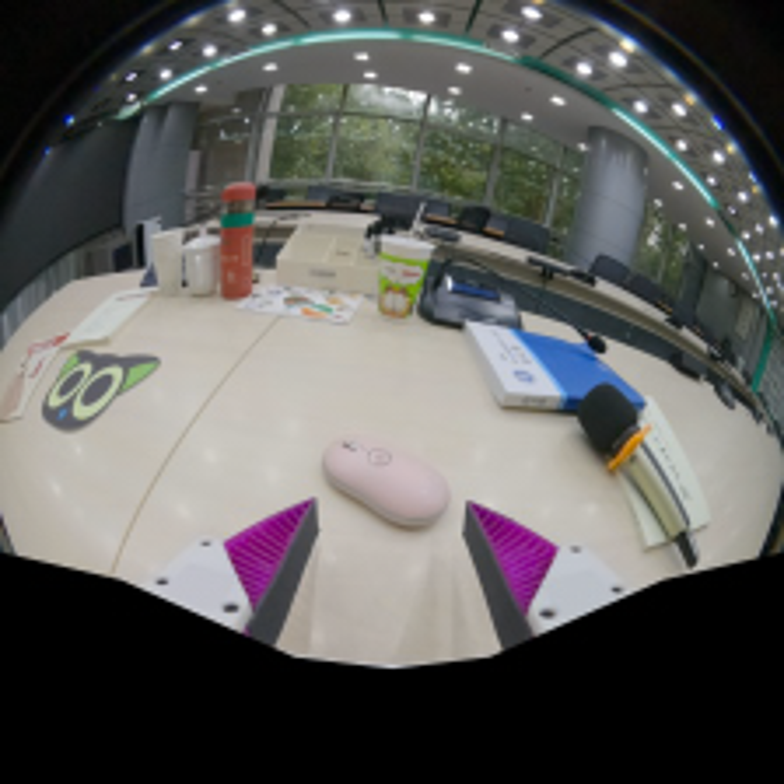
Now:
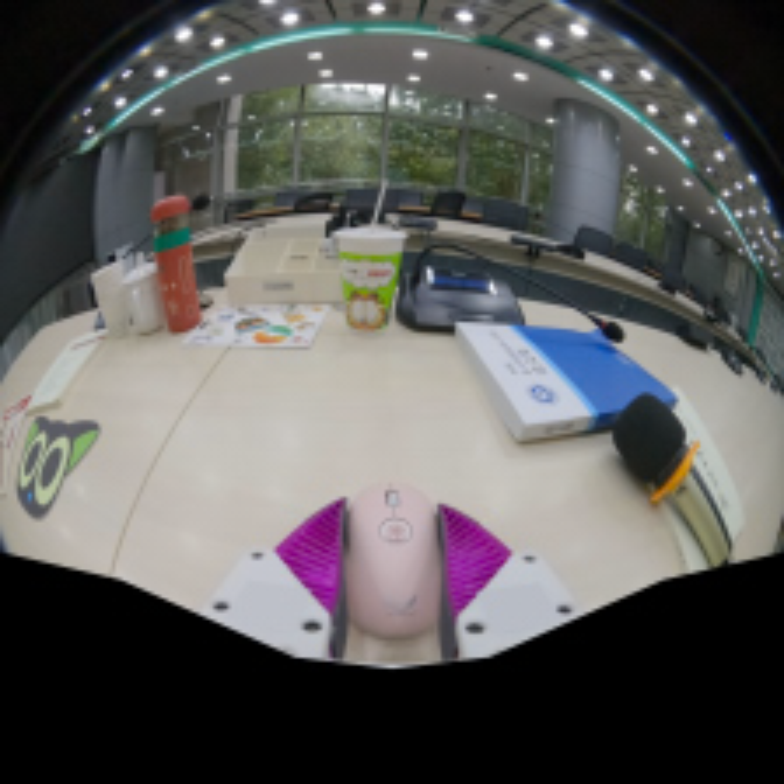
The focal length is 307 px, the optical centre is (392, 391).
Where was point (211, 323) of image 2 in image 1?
[261, 296]
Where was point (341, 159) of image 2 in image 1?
[374, 160]
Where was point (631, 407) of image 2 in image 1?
[592, 392]
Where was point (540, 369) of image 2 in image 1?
[527, 361]
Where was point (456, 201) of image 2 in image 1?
[482, 216]
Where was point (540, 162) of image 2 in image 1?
[569, 187]
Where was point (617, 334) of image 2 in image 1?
[600, 346]
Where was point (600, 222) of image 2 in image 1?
[619, 253]
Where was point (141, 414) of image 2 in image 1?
[203, 354]
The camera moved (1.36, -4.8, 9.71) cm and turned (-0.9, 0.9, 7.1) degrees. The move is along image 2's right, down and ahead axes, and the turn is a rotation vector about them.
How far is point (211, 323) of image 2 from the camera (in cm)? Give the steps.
In image 1: (261, 296)
Lens distortion: too large to triangulate
Depth by eye ≈ 42.0 cm
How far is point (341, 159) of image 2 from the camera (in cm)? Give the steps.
In image 1: (374, 160)
Lens distortion: too large to triangulate
Depth by eye ≈ 371.9 cm
